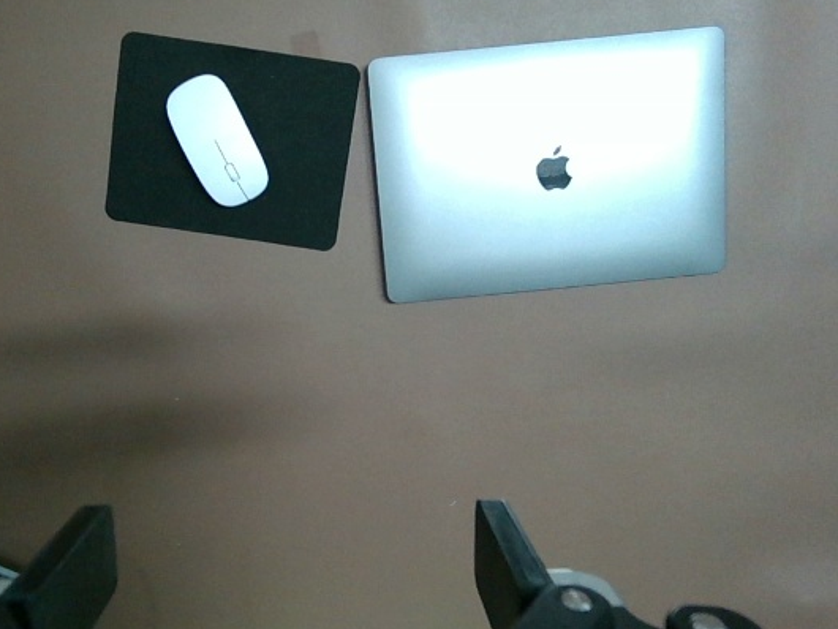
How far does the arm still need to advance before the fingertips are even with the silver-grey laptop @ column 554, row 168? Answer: about 377mm
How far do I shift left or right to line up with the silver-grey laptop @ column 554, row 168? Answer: right 197mm
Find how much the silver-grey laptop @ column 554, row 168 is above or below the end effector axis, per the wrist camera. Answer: up 131mm
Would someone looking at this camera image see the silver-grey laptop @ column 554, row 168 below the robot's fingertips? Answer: no
